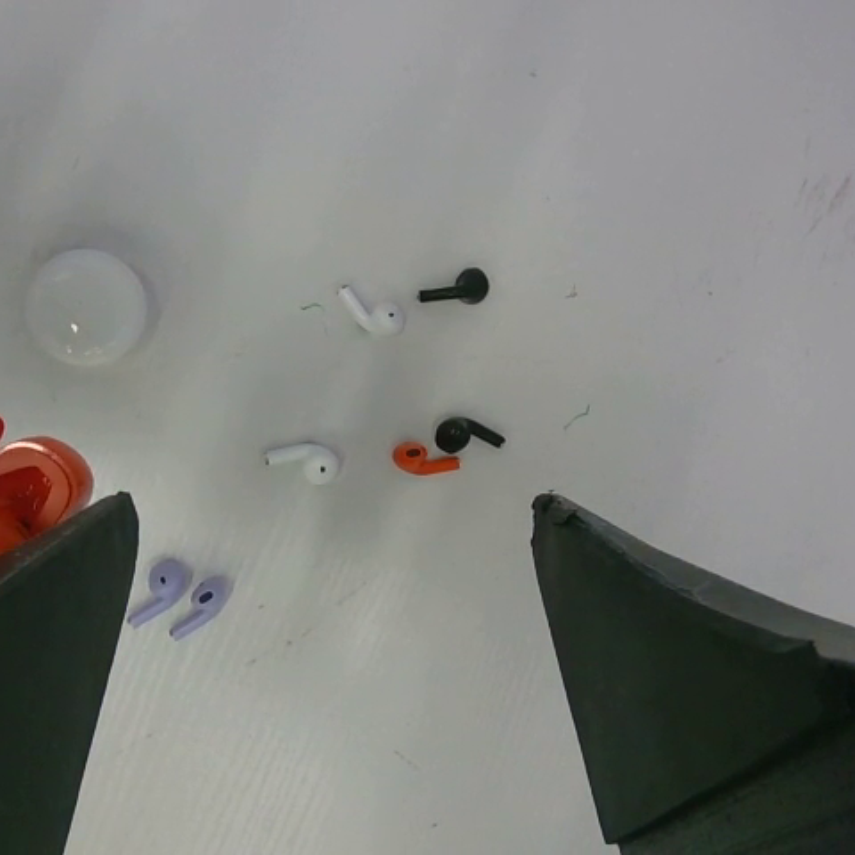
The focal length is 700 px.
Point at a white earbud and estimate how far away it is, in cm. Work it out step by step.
Pixel: (387, 319)
Endpoints: (345, 303), (403, 326)
Apparent size = √((403 − 345)² + (326 − 303)²) = 62 px
True size ≈ 2.8 cm
Depth = focal length × true size ÷ apparent size = 700 × 2.8 ÷ 62 = 31.6 cm
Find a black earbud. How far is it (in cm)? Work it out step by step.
Pixel: (455, 431)
Endpoints: (435, 435), (501, 435)
Apparent size = 501 − 435 = 66 px
True size ≈ 3.1 cm
Depth = focal length × true size ÷ apparent size = 700 × 3.1 ÷ 66 = 32.9 cm
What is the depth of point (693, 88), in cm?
33.9
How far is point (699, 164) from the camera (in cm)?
33.9
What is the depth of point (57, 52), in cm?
30.6
